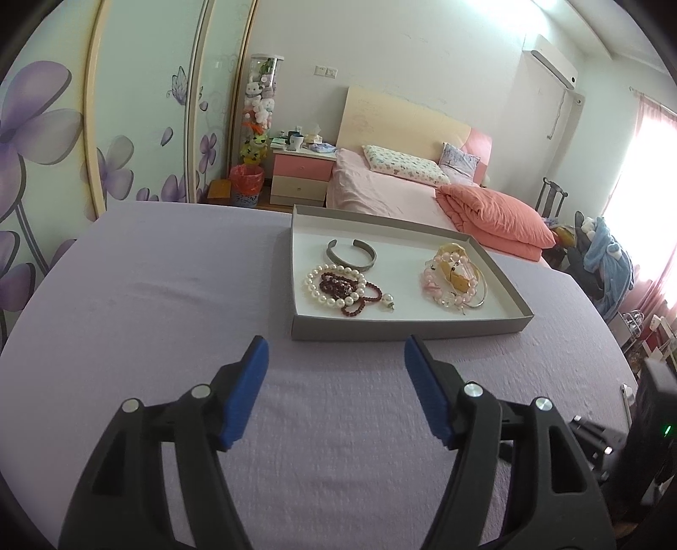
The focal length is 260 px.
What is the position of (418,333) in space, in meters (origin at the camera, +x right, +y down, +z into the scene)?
(0.082, 0.058, 0.250)

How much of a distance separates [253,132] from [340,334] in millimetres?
1983

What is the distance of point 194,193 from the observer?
130.9cm

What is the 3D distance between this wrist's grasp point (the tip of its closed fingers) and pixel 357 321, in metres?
0.092

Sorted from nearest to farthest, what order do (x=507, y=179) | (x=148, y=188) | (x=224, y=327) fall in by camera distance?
(x=224, y=327), (x=148, y=188), (x=507, y=179)

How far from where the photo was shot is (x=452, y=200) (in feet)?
4.770

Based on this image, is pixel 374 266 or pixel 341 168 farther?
pixel 341 168

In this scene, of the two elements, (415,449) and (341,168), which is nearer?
(415,449)

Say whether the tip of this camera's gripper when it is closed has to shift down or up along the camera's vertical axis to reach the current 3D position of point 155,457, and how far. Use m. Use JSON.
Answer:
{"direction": "down", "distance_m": 0.020}

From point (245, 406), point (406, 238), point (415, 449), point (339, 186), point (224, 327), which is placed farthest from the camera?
point (339, 186)

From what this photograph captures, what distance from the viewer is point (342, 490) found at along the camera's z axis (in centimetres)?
13.7

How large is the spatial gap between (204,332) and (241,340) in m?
0.037

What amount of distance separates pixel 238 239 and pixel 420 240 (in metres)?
0.287

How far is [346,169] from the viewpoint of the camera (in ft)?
5.371

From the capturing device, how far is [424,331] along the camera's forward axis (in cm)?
24.8

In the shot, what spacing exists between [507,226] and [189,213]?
4.633 ft

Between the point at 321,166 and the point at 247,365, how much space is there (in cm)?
190.8

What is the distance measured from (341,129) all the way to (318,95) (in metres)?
0.356

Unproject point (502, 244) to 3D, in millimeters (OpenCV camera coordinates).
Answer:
(923, -179, 1238)

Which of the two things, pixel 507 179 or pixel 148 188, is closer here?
pixel 148 188

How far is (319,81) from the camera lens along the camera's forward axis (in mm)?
1645

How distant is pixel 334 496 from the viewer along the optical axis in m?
0.132

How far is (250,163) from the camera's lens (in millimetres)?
1840

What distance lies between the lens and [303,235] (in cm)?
36.1

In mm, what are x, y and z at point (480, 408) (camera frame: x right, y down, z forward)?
(44, 41, 63)

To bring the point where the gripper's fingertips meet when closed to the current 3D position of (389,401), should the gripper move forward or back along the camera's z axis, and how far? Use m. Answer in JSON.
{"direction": "forward", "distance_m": 0.071}

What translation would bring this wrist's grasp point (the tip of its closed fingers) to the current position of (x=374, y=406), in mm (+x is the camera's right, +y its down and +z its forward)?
(31, 74, 66)
